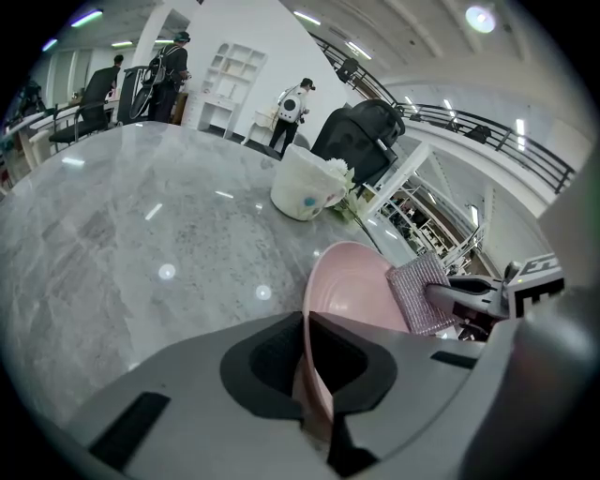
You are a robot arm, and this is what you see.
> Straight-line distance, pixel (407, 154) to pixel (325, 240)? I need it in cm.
~537 cm
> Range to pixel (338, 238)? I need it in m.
~0.25 m
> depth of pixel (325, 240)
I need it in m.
~0.23 m
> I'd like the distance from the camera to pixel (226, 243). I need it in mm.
~130 mm
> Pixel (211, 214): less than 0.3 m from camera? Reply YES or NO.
YES
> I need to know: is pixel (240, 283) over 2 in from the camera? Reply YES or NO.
YES
